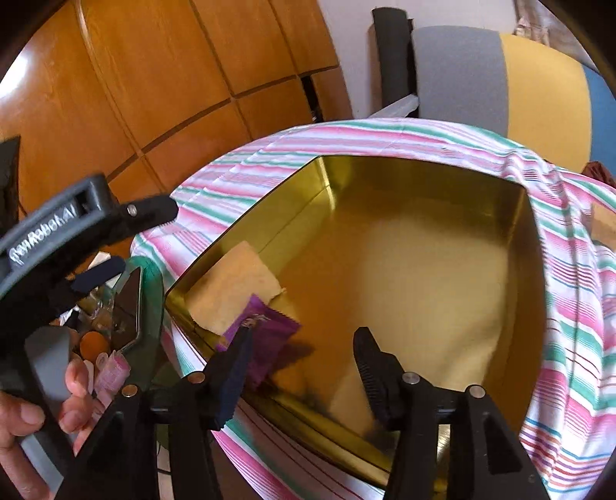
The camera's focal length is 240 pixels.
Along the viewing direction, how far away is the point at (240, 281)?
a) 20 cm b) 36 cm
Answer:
a
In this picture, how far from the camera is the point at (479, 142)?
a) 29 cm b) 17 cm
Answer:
a
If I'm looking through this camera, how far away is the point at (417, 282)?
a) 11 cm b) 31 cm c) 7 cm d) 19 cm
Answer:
d
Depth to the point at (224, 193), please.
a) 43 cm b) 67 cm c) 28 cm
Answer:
a
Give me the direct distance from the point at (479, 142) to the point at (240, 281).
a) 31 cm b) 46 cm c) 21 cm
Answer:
b
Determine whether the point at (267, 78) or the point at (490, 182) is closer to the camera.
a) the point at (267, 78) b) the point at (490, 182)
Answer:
b
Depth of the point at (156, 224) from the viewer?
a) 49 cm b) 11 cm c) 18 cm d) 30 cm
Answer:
b
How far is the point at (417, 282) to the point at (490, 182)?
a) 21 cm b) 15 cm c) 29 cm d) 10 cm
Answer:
b
